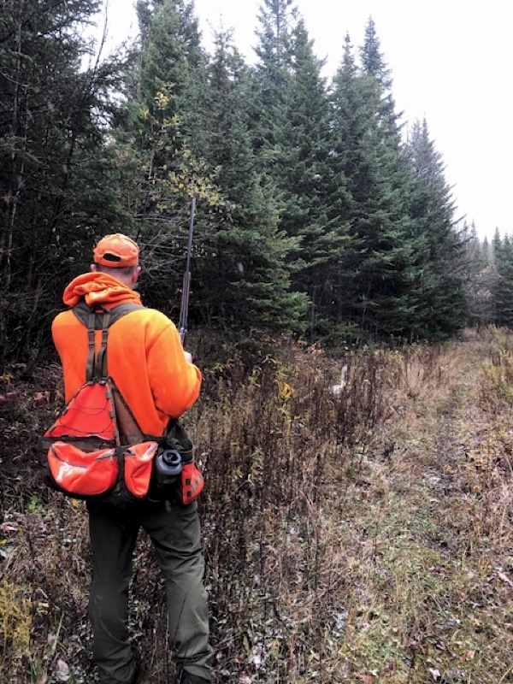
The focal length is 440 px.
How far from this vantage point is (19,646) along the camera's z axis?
239cm

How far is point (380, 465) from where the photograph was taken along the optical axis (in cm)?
528

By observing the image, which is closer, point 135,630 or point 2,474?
point 135,630

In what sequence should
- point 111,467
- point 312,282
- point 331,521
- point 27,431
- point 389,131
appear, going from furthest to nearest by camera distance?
point 389,131 → point 312,282 → point 27,431 → point 331,521 → point 111,467

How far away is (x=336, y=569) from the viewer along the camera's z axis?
3277mm

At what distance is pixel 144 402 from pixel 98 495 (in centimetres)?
46

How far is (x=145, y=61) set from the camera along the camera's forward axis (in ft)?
34.2

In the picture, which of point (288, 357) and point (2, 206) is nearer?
point (2, 206)

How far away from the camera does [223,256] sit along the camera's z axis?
28.8 feet

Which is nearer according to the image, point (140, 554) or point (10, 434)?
point (140, 554)

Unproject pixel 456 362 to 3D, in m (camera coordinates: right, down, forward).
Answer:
(5.98, 0.60, 13.25)

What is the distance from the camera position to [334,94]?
15.9m

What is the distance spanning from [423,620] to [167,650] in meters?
1.72

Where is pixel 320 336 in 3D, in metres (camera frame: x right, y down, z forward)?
(2.11, -0.18, 14.70)

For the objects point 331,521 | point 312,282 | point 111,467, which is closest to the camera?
point 111,467

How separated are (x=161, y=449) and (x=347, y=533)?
243 cm

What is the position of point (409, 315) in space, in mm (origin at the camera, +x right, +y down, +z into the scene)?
(6147, -1050, 17891)

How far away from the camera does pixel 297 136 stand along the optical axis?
14.4 meters

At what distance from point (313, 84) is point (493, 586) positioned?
15268mm

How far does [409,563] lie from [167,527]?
7.48ft

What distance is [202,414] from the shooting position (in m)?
6.18

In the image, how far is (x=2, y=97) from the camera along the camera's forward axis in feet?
15.7

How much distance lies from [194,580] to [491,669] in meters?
1.89
